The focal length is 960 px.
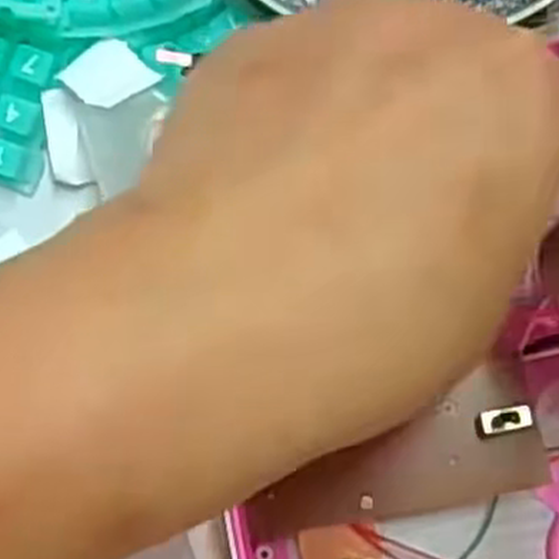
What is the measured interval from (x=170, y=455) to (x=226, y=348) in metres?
0.018

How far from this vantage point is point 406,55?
180 millimetres

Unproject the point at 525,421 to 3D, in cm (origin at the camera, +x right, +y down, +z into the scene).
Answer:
(6.0, 3.5, 24.0)

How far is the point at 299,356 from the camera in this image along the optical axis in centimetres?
14.8

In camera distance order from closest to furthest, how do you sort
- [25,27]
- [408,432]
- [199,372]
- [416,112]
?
[199,372] < [416,112] < [408,432] < [25,27]

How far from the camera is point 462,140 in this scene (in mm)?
169

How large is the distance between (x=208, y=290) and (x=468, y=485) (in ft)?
0.404

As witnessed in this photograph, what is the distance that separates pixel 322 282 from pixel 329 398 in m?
0.018

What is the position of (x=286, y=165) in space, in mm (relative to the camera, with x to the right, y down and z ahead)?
(1, -19, 163)

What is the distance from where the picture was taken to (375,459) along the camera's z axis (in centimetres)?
24.5

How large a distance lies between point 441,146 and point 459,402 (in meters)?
0.099

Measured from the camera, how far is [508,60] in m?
0.182

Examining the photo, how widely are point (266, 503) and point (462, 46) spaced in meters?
0.122

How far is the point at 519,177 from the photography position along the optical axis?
17.5cm

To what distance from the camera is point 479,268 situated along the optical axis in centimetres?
16.9

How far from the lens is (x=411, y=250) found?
0.157 metres

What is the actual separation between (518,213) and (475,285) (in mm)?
17

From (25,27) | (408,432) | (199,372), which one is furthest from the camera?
(25,27)

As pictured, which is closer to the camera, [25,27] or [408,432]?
[408,432]

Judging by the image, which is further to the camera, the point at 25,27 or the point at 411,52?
the point at 25,27

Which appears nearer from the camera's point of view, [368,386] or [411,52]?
[368,386]

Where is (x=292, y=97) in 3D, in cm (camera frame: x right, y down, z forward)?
(0.2, -3.3, 17.7)

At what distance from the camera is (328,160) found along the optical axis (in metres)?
0.163
